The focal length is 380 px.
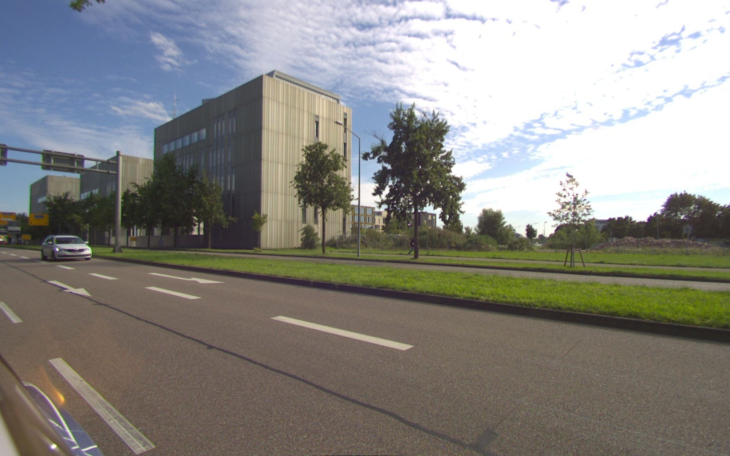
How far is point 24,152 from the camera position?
906 inches

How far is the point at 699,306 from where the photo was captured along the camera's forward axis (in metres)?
6.34

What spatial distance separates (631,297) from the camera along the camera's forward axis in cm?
733

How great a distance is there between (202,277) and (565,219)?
1771 centimetres

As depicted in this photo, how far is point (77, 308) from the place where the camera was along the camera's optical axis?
7.89 meters

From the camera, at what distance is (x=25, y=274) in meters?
14.8

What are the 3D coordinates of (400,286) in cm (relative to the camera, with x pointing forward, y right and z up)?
(907, 98, -140)

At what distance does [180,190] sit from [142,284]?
43354 mm

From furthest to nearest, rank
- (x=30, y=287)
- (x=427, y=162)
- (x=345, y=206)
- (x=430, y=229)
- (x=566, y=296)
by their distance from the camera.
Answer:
1. (x=430, y=229)
2. (x=345, y=206)
3. (x=427, y=162)
4. (x=30, y=287)
5. (x=566, y=296)

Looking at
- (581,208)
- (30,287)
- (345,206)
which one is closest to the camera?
(30,287)

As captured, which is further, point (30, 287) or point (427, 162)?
point (427, 162)

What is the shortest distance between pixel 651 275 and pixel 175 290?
19259 millimetres

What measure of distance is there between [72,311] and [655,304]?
10.8 m

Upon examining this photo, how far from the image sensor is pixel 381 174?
84.5 feet

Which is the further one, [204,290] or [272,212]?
[272,212]

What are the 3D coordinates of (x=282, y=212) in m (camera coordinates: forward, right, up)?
(54.13, -10.94, 1.93)

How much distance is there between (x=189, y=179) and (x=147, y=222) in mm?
11513

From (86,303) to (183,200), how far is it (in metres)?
47.8

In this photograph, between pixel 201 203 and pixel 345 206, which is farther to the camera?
pixel 201 203

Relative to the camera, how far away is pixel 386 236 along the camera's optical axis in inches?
2724

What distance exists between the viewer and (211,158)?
60818 millimetres

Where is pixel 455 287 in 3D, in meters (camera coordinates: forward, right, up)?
(8.92, 2.26, -1.39)

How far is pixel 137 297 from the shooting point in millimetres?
9258
